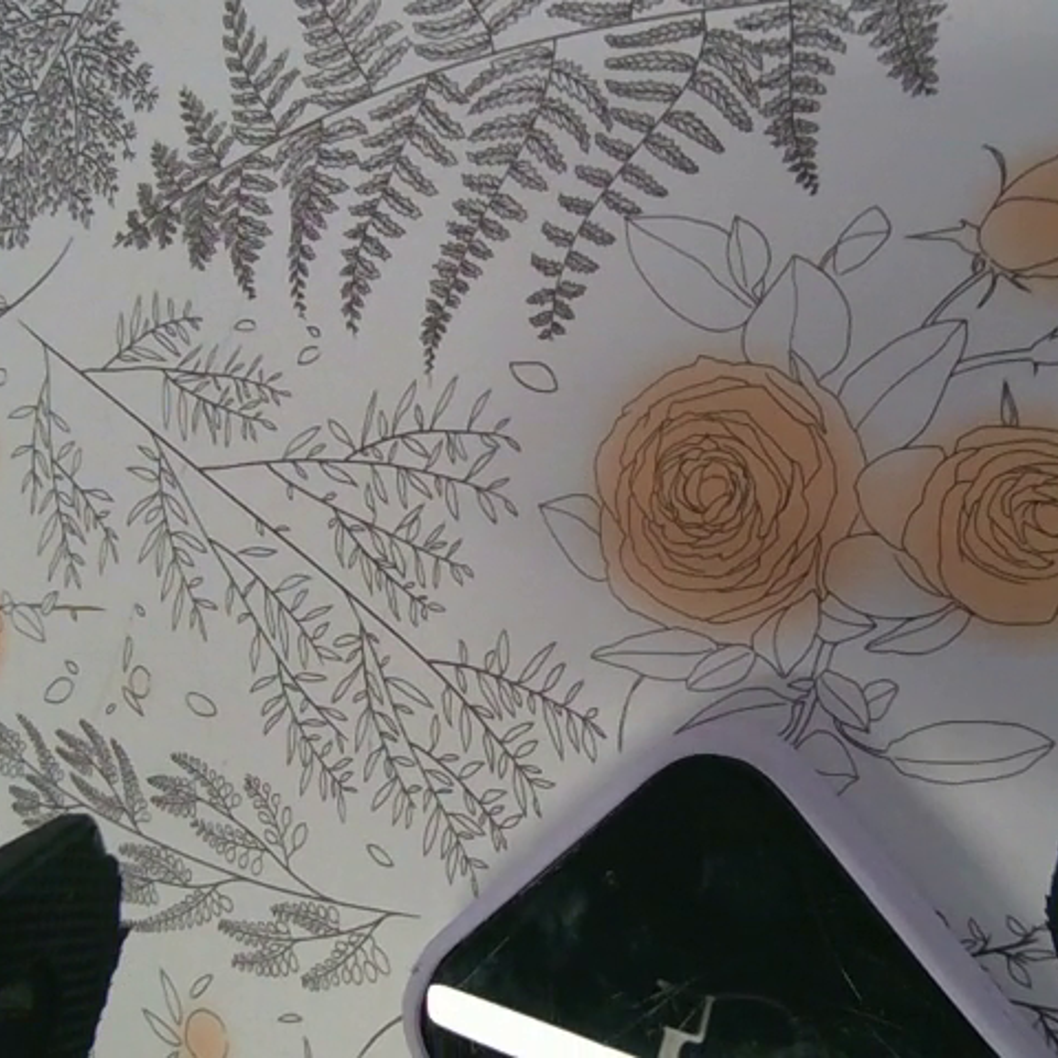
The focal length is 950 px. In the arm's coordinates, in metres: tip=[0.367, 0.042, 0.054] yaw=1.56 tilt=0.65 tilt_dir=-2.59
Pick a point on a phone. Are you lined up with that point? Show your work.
Phone: at (710, 931)
Going straight down, the gripper lands at: (692, 814)
Error right in the image ≈ 0.001 m
Error up in the image ≈ -0.015 m
Image right, in the arm's axes = (cos(yaw), sin(yaw)) = (cos(1.56), sin(1.56)) = (0.011, 1.000)
Image up, in the arm's axes = (-sin(yaw), cos(yaw)) = (-1.000, 0.011)
Move = error right * image right + error up * image up = 0.001 * (0.011, 1.000) + (-0.015) * (-1.000, 0.011) = (0.015, 0.001) m
New position = tip + move = (0.367, 0.042) + (0.015, 0.001) = (0.382, 0.043) m
Distance to move = sqrt(0.015^2 + 0.001^2) = 0.015 m
Lined up (within 0.02 m)? 0.015 < 0.02, so yes
